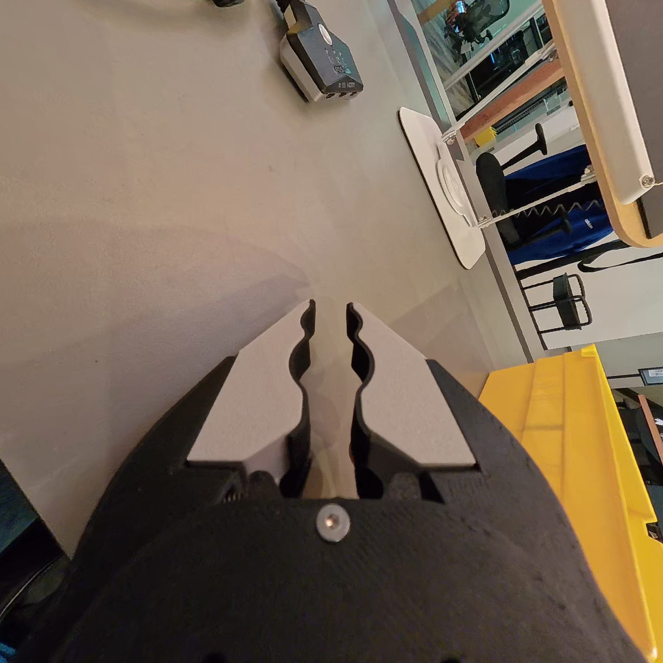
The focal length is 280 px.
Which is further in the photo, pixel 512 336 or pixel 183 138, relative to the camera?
pixel 512 336

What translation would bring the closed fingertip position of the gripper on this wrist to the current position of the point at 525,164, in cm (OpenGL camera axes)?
(243.4, 207.8, -333.4)

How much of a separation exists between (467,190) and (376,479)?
21.10 inches

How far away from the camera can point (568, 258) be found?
5.368ft

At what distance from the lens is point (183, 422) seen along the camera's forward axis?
7.2cm

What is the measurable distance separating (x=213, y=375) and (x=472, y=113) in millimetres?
476

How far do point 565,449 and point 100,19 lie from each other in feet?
1.101

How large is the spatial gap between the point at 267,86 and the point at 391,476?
9.40 inches

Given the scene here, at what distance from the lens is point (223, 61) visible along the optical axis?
0.164 meters

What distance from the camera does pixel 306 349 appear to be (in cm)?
10.4

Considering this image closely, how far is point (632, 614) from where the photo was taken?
0.325 ft

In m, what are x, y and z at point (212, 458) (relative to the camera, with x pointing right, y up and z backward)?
(-0.027, -0.029, -0.064)

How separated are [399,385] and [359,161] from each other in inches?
9.33

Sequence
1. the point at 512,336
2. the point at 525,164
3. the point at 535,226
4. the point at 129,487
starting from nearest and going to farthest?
1. the point at 129,487
2. the point at 512,336
3. the point at 535,226
4. the point at 525,164

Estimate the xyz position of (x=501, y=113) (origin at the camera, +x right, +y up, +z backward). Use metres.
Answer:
(1.304, 1.678, -2.138)

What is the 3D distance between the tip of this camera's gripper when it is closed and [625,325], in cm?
524.1

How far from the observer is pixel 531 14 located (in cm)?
275.0

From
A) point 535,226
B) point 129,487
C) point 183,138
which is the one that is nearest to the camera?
point 129,487

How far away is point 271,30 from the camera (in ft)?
0.670

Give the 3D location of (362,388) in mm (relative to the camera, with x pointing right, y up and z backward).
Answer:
(9, -17, -83)

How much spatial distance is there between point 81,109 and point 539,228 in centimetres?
214.2

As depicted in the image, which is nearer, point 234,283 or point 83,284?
point 83,284

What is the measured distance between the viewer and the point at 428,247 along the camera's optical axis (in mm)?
313

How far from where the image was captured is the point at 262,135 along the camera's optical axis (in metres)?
0.171

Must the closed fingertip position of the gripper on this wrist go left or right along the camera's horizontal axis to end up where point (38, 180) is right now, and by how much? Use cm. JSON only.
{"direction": "left", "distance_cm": 9.8}

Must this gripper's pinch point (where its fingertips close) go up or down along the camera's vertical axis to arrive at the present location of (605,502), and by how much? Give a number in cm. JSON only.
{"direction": "down", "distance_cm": 10.1}

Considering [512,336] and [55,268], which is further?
[512,336]
